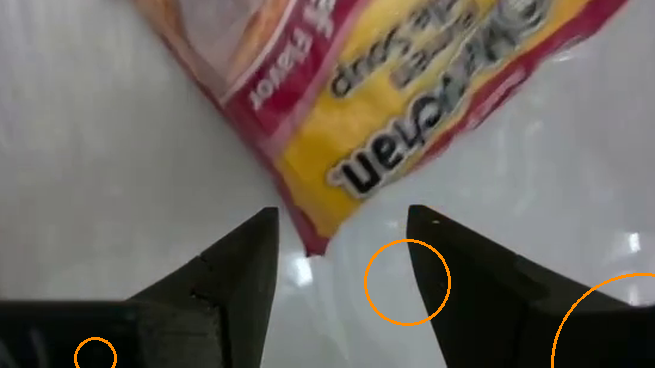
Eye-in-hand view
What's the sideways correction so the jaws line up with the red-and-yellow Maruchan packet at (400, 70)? It comes to 1.6 cm right.
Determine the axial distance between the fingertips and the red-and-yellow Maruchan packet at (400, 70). 1.4 cm or so.
